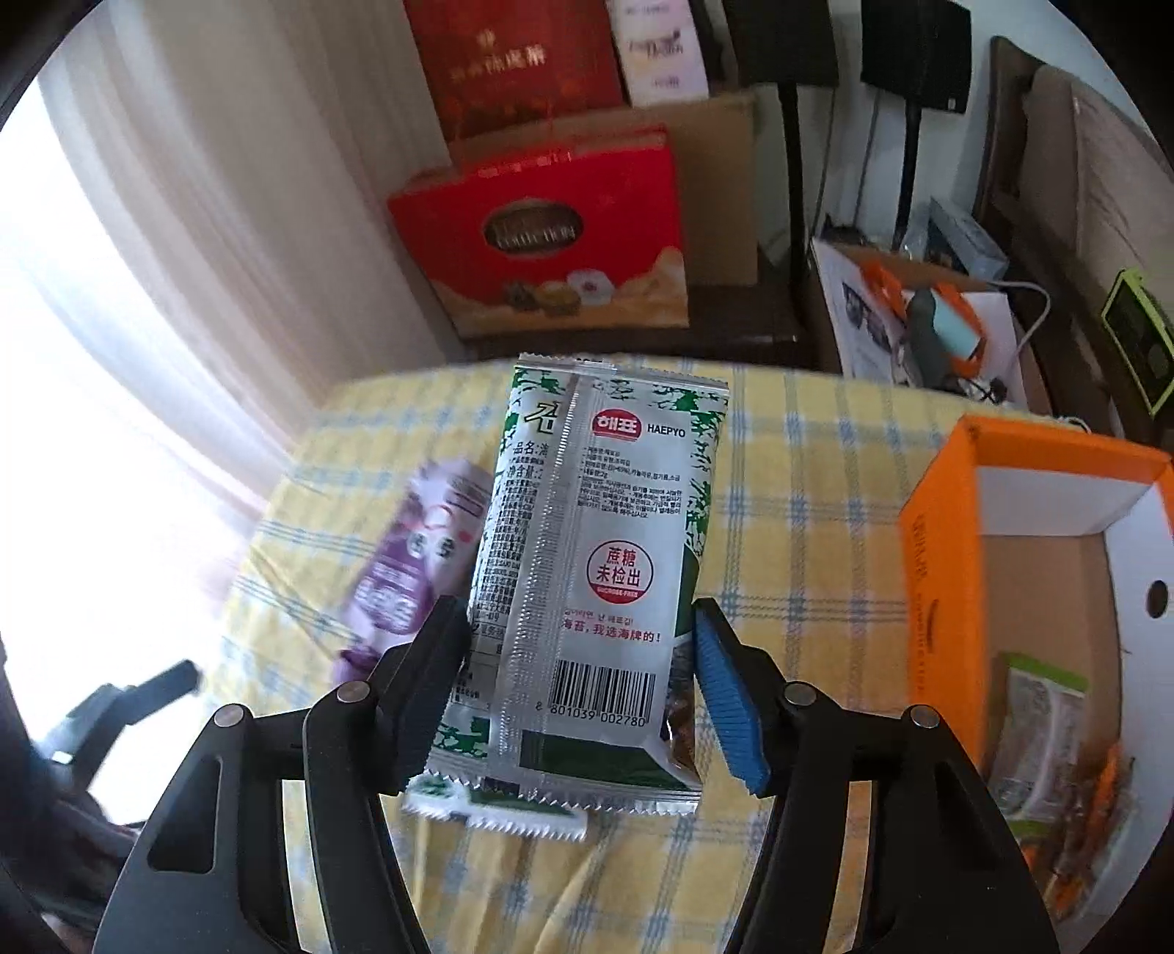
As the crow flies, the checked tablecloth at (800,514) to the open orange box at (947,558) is 8 centimeters.
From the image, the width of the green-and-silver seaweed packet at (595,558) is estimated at 6 centimeters.
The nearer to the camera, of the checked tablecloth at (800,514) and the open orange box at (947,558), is the open orange box.
